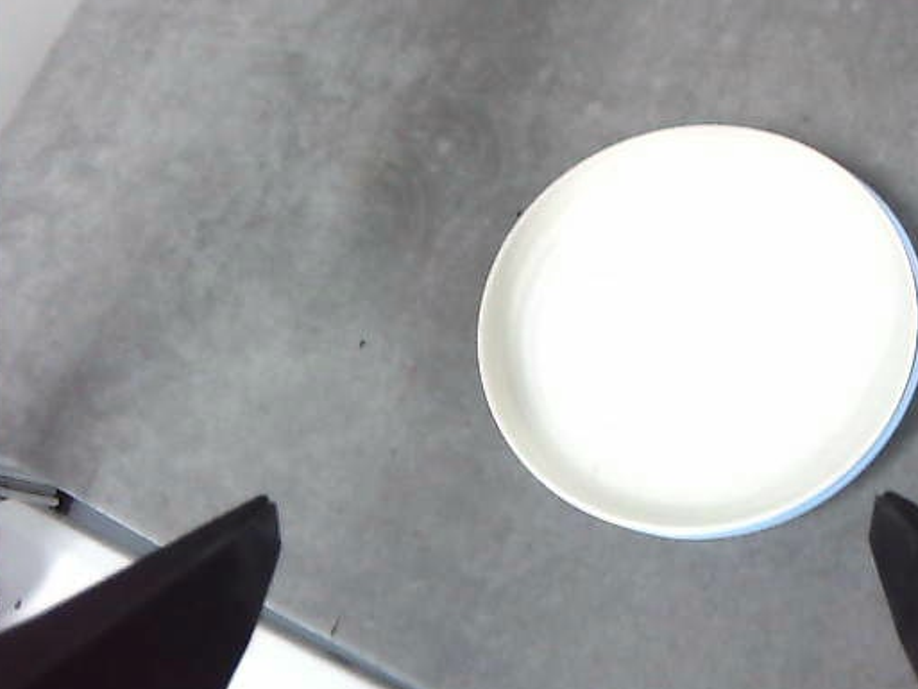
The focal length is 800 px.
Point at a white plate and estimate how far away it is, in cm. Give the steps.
Pixel: (702, 328)
Edge pixels: (703, 126), (703, 539)
Apparent size = 539 - 126 = 413 px
True size: about 20.5 cm
Distance = focal length * true size / apparent size = 800 * 20.5 / 413 = 39.7 cm
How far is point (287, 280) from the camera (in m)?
0.520
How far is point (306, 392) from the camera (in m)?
0.482
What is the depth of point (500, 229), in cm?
47.0
